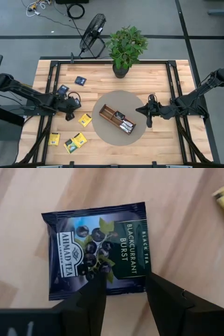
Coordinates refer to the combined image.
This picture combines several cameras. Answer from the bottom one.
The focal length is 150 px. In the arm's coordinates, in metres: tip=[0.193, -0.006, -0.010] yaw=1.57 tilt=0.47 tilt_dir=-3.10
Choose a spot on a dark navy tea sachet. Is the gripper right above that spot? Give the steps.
Dark navy tea sachet: pixel (98, 256)
Going straight down, the gripper lands at: (127, 279)
Gap right in the image ≈ -0.021 m
Gap up in the image ≈ 0.016 m
Image right, in the arm's axes = (cos(yaw), sin(yaw)) = (cos(1.57), sin(1.57)) = (0.001, 1.000)
Image up, in the arm's axes = (-sin(yaw), cos(yaw)) = (-1.000, 0.001)
Move = gap right × image right + gap up × image up = -0.021 × (0.001, 1.000) + 0.016 × (-1.000, 0.001) = (-0.016, -0.021) m
New position = tip + move = (0.193, -0.006) + (-0.016, -0.021) = (0.177, -0.027) m
Length of the move = √((-0.016)² + (-0.021)²) = 0.026 m
Lined up (within 0.02 m)? 0.026 ≥ 0.02, so no
